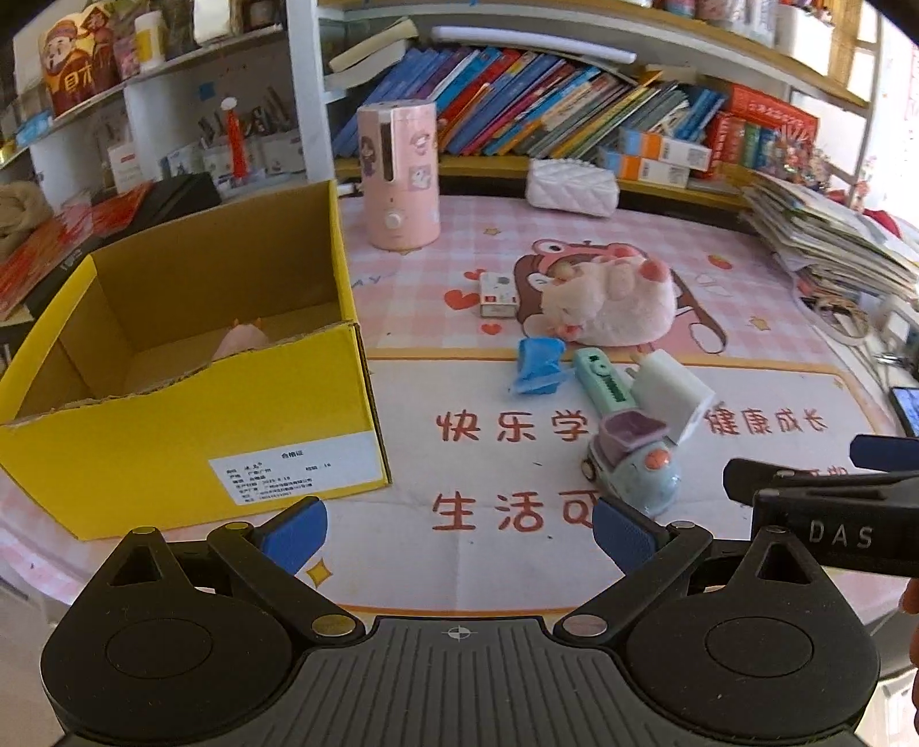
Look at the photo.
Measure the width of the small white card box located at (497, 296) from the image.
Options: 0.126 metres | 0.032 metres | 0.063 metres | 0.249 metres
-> 0.032 metres
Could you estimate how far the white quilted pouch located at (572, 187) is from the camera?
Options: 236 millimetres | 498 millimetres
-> 498 millimetres
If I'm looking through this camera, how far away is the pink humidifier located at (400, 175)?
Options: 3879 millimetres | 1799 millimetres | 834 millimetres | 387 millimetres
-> 387 millimetres
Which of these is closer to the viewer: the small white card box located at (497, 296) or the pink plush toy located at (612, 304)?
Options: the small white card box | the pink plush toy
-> the pink plush toy
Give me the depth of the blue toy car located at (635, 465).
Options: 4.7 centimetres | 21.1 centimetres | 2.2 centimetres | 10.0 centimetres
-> 21.1 centimetres
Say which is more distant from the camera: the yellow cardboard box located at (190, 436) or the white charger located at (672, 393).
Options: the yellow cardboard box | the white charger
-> the white charger
